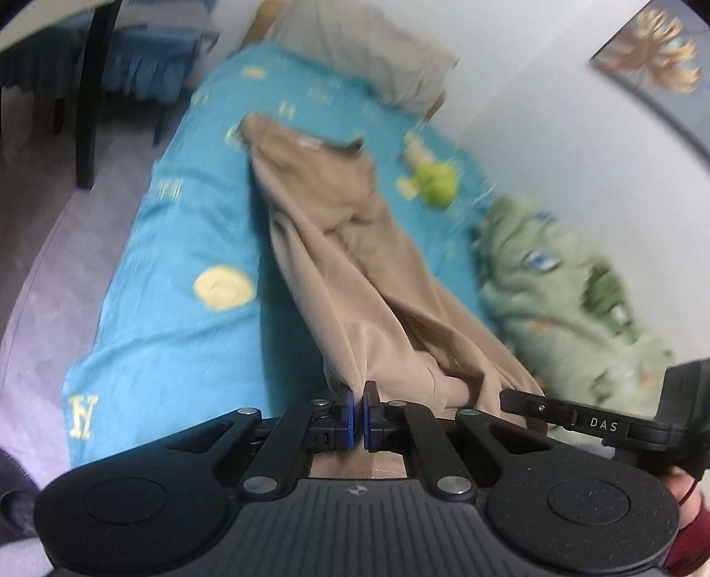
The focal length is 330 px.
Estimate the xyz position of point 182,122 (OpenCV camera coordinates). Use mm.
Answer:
(-336, -353, 491)

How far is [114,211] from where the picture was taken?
0.720 m

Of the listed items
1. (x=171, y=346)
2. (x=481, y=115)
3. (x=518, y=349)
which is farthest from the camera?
(x=481, y=115)

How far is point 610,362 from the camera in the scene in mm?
458

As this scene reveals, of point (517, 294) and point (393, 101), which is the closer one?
point (517, 294)

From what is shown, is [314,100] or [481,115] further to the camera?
[481,115]

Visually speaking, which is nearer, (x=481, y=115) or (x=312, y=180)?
(x=312, y=180)

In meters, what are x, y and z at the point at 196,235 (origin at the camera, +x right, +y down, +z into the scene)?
(-0.197, -0.088, 0.360)

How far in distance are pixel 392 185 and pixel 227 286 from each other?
48.8 centimetres

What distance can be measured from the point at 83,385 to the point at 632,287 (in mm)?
1207

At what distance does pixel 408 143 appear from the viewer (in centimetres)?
95.1

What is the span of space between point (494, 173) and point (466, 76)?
49.2 cm

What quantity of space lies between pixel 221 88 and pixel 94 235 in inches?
19.84

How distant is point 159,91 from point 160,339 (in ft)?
3.098

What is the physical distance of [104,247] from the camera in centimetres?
66.6

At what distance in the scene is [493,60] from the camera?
3.637ft

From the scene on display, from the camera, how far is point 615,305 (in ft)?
1.706

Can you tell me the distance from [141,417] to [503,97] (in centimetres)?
174.4

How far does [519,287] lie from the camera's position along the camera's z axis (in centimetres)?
58.9

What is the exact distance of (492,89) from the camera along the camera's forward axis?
4.106 ft

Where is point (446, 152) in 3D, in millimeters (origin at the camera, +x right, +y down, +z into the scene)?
(332, -593, 1135)

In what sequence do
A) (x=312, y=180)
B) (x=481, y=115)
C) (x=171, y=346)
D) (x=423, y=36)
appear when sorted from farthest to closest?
1. (x=481, y=115)
2. (x=423, y=36)
3. (x=312, y=180)
4. (x=171, y=346)

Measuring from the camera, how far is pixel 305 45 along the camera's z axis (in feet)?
2.747
